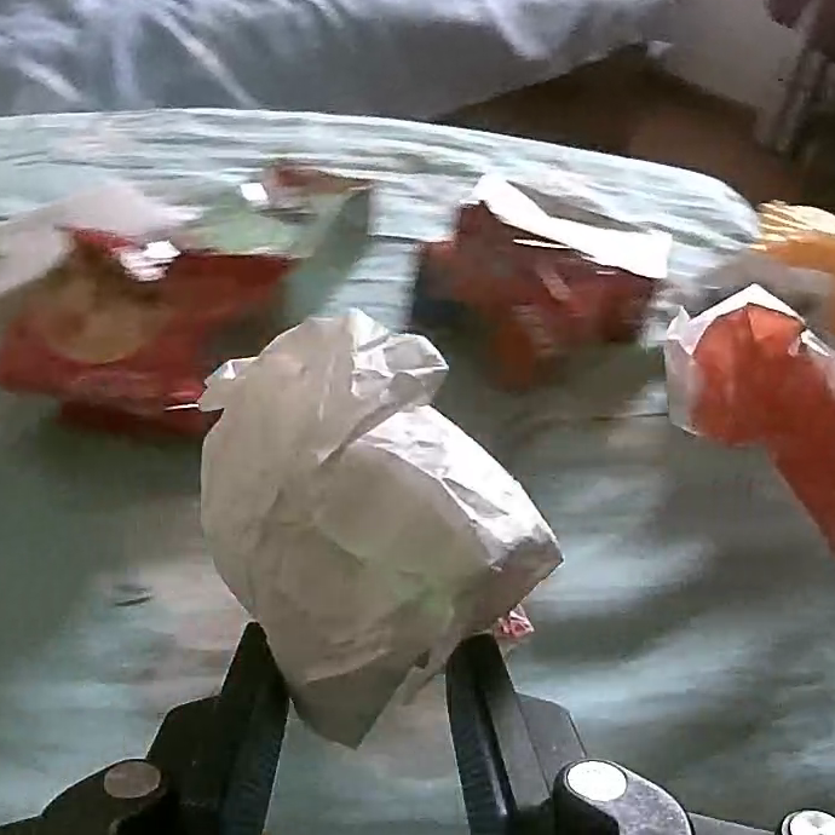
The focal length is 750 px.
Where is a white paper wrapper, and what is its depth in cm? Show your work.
Location: (366, 528)
Opposite edges: (233, 591), (472, 439)
Span in the image = sqrt((472 - 233)**2 + (591 - 439)**2) = 283 px
Physical span ~ 4.1 cm
Depth = focal length * physical span / span in the image = 750 * 4.1 / 283 = 10.9 cm
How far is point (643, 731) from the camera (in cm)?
16.5
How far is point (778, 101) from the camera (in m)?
2.000
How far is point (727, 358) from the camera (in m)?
0.158
